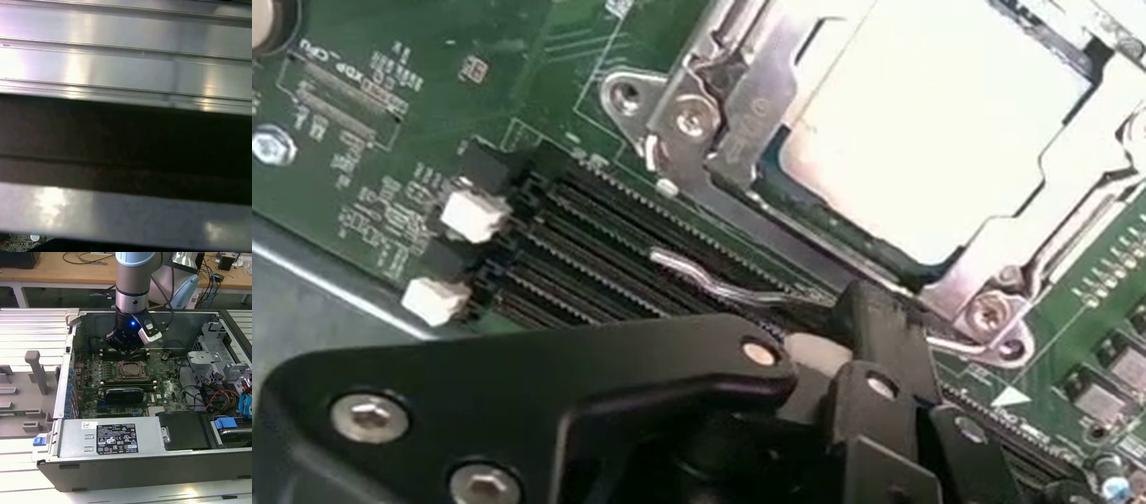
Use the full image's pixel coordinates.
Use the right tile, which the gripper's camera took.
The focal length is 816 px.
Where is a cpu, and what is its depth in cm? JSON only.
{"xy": [954, 114], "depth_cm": 14.6}
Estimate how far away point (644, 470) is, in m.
0.107
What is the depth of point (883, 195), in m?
0.154
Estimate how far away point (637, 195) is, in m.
0.163
